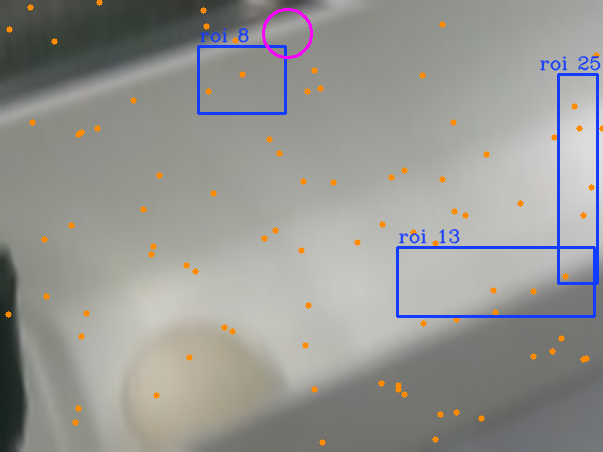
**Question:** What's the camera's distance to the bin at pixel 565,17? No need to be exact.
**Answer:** Its depth is about 0.27 m.

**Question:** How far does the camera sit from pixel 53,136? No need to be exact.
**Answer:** Somewhere near 0.22 m.

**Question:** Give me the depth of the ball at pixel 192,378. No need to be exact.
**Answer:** Roughly 0.24 m from the viewpoint.

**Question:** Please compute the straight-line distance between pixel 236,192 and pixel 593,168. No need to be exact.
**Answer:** Close to 0.13 m.

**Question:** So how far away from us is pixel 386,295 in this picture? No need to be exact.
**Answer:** 0.28 m from the camera.

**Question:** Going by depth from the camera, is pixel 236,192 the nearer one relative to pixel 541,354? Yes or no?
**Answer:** No

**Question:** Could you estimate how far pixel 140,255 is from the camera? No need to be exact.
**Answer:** Pixel 140,255 sits about 0.27 m away.

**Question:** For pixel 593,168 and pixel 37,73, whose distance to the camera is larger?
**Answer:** Probably pixel 37,73.

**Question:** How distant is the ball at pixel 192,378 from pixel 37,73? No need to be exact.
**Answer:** Roughly 0.99 m in a straight line.

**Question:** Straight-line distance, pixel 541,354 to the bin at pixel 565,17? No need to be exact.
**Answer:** Roughly 0.11 m in a straight line.

